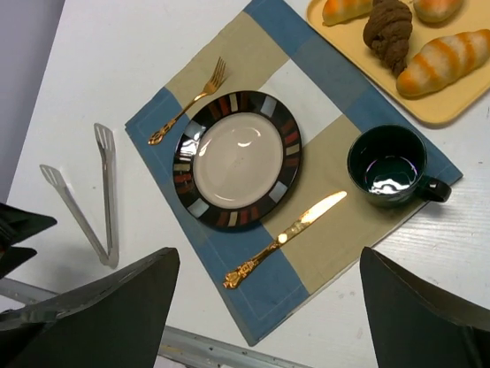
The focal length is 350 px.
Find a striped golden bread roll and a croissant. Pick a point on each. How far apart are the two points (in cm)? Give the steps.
Striped golden bread roll: at (448, 57), depth ≈ 44.1 cm
Croissant: at (387, 30), depth ≈ 45.5 cm
Difference across the image ≈ 8.6 cm
Depth difference = 45.5 − 44.1 = 1.4 cm
Distance = √(difference across the image² + depth difference²) = √(8.6² + 1.4²) = 8.7 cm
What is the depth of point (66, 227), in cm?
67.1
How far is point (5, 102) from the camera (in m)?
0.762
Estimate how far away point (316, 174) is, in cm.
50.9
